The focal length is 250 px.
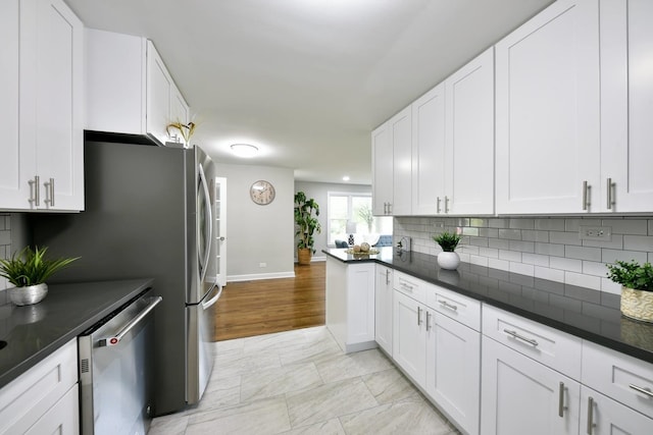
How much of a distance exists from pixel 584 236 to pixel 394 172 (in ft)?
5.02

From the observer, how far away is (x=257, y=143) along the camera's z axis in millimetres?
3658

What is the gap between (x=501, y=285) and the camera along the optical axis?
147cm

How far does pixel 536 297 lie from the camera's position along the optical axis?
125cm

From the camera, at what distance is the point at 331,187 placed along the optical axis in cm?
782

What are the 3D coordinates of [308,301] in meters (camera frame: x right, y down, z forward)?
(-0.29, 1.35, 3.98)

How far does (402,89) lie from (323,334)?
8.64ft

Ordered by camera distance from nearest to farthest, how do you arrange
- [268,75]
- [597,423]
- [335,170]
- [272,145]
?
[597,423], [268,75], [272,145], [335,170]

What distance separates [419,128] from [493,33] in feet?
2.67

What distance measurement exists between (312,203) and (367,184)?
2.13 metres

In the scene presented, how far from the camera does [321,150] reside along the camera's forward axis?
13.4ft

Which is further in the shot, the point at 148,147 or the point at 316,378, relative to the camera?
the point at 316,378

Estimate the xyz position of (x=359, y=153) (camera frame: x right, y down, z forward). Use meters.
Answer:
(0.58, -1.12, 4.28)

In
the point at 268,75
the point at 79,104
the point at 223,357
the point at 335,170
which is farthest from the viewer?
the point at 335,170

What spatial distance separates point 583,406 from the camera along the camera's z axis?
0.91 metres

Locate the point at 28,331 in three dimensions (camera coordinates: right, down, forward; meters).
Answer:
(-1.07, 0.41, 0.89)

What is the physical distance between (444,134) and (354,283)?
1510mm

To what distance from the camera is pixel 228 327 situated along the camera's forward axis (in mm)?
3021

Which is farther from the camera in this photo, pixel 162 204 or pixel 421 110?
pixel 421 110

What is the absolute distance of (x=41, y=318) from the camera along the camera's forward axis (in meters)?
1.00

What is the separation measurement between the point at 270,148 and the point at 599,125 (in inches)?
142

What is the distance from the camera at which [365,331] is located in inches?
95.8
